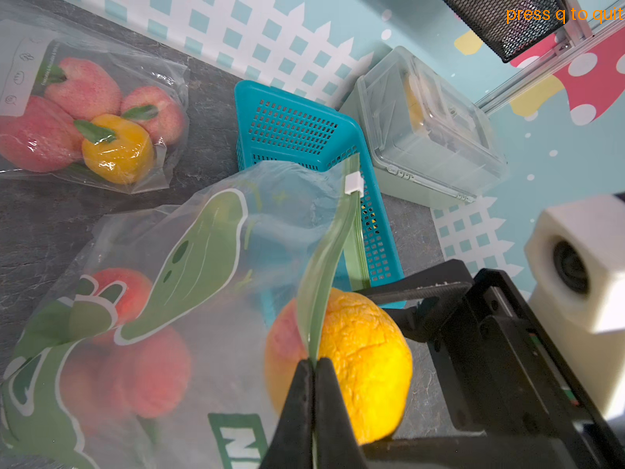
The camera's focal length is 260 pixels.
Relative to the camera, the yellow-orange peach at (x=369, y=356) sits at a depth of 12 cm.
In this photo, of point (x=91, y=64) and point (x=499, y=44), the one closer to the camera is point (x=91, y=64).
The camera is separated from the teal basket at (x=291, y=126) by 47 cm.
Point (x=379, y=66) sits 55 cm from the camera.
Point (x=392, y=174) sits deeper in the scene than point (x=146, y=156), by 22 cm.
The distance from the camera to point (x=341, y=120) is 50 cm.
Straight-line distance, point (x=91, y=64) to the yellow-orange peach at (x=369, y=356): 42 cm.
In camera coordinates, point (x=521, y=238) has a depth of 66 cm.
